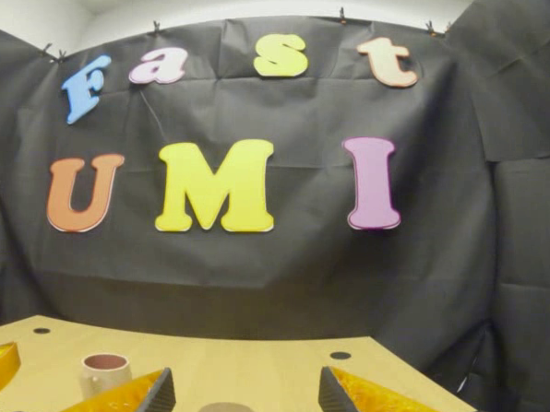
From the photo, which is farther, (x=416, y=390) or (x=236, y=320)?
(x=236, y=320)

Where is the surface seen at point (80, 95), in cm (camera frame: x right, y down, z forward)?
(-82.9, -59.0, 100.7)

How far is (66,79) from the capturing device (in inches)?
41.03

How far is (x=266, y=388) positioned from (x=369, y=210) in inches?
22.54

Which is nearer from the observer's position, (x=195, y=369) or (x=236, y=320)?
(x=195, y=369)

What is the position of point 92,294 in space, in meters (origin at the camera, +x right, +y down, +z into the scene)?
(-0.587, 0.310, 0.778)

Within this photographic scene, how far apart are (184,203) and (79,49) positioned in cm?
127.8

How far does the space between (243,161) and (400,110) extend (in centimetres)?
54.1

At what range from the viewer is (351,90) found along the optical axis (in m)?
0.915

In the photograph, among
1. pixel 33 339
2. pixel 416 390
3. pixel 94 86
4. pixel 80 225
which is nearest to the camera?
pixel 416 390

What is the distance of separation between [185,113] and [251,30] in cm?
51.0

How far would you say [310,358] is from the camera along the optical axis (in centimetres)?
61.8

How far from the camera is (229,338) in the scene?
0.762m

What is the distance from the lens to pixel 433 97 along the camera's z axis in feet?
2.723

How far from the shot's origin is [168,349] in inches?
24.37

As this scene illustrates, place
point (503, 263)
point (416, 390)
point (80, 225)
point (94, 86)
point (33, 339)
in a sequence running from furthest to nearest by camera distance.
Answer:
point (94, 86) → point (80, 225) → point (503, 263) → point (33, 339) → point (416, 390)

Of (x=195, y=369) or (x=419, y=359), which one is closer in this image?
(x=195, y=369)

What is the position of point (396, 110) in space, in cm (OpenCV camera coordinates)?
(39.3, -36.1, 85.5)

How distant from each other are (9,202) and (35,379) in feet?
3.157

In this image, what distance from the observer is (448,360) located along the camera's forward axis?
0.677 meters

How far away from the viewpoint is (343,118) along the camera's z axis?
0.892 m

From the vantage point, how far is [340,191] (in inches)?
32.04

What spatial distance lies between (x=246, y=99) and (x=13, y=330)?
112.4 cm
